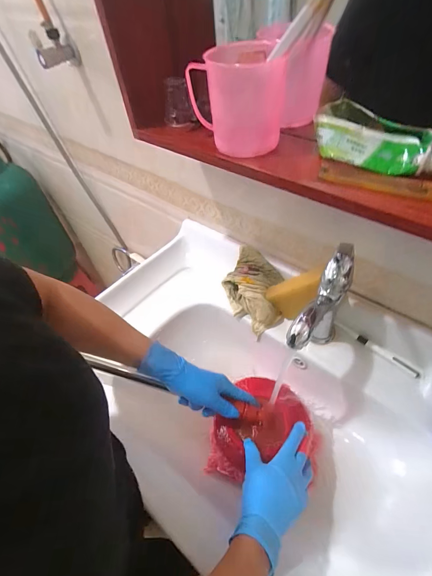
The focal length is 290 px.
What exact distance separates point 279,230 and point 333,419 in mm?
390

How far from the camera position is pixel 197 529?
34.8 cm

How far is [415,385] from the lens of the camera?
46.5cm

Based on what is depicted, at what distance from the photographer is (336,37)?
716 mm

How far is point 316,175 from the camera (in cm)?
34.9

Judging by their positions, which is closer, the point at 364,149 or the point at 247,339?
the point at 364,149

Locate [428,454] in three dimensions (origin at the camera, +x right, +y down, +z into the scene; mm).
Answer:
(325, 254, 406)

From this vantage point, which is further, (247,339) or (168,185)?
(168,185)

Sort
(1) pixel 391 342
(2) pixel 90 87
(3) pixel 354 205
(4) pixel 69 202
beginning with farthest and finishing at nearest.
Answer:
(4) pixel 69 202 → (2) pixel 90 87 → (1) pixel 391 342 → (3) pixel 354 205

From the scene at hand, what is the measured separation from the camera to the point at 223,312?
626 millimetres

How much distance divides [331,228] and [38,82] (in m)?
0.856

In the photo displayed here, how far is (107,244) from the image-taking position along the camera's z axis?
4.320 ft

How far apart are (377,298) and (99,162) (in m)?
0.814

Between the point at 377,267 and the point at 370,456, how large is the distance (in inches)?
12.53

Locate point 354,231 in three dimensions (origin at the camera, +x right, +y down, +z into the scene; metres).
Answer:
(0.230, -0.089, 0.481)

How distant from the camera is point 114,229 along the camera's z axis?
1.109m

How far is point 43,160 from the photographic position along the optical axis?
116.2 cm

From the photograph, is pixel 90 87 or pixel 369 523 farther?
pixel 90 87

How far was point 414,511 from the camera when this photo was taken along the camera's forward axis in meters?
0.378

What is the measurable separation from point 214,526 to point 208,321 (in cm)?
36.5

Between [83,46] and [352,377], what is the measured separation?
0.815 metres

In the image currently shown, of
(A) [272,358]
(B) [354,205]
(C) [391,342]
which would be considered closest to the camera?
(B) [354,205]

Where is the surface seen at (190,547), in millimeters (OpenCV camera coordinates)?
(-30, 321, 328)
